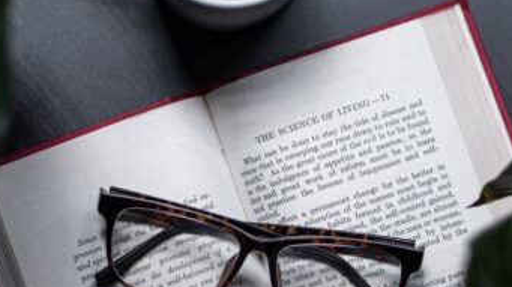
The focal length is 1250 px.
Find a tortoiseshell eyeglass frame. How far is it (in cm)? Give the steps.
Position in the image: (268, 247)
Edge pixels: (105, 220), (409, 277)
Apparent size = sqrt((409 - 105)^2 + (277 - 220)^2) = 309 px
Physical size: about 13.4 cm
Depth = focal length * physical size / apparent size = 1250 * 13.4 / 309 = 54.2 cm
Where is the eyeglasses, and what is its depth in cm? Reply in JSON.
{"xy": [222, 248], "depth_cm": 55.4}
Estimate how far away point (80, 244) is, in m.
0.55
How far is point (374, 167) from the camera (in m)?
0.56
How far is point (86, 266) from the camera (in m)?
0.55
